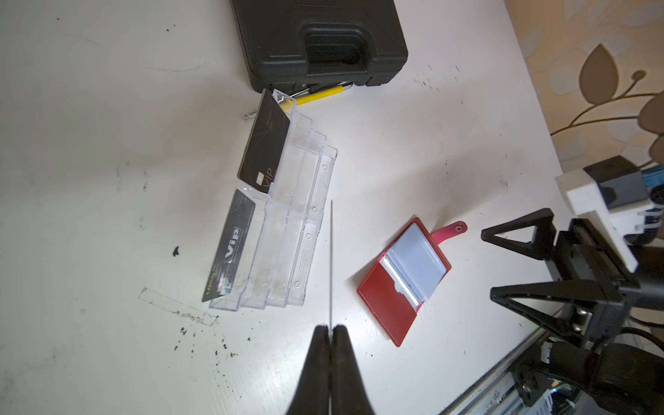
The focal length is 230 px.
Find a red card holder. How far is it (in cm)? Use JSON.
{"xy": [388, 304], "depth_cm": 34.2}
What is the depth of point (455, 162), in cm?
43.1
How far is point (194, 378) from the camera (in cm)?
26.2
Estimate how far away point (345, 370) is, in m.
0.07
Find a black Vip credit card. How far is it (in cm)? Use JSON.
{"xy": [259, 165], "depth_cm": 22.2}
